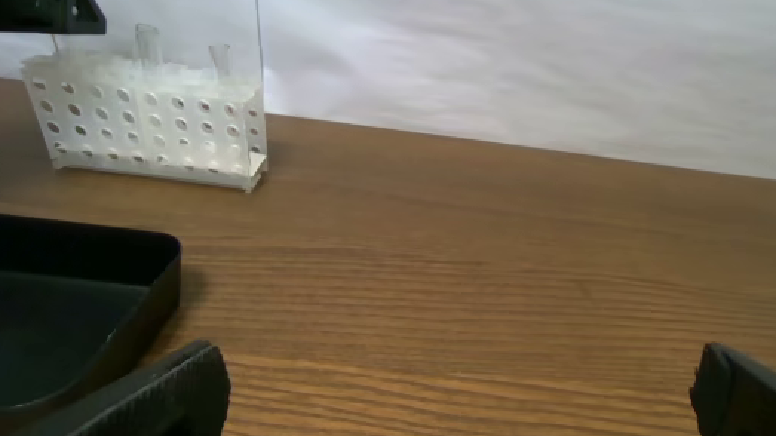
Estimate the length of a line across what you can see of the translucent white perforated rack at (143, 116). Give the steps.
Physical span ≈ 12.9 cm
Opposite edges: (138, 174), (155, 30)
Span in pixels = √((155 − 138)² + (174 − 30)²) = 145 px
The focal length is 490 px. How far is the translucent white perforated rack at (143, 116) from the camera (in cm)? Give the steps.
Depth = focal length × physical span / span in pixels = 490 × 12.9 / 145 = 43.6 cm
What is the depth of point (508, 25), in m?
0.563
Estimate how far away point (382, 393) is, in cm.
28.8
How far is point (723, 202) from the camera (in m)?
0.589
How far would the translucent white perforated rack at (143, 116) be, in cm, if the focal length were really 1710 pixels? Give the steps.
Depth = focal length × physical span / span in pixels = 1710 × 12.9 / 145 = 152.1 cm
